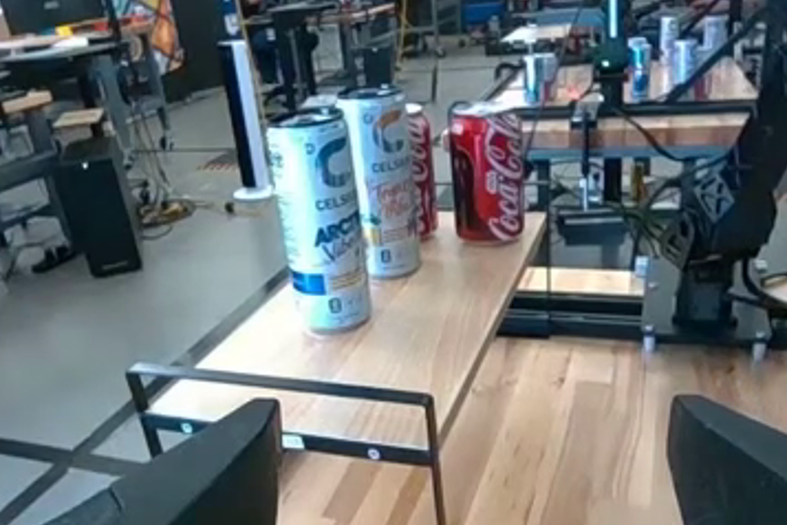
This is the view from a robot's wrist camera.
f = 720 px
Prompt: Which way should I push the slim can @ (307, 137) to get it closer to the red aluminium cola can @ (488, 153): right or left, from the camera's view?
Response: right

Prompt: If a laser pointer held at the slim can @ (307, 137) put its dot on the red aluminium cola can @ (488, 153), in which direction across the image was it shining, right or left?
Response: right

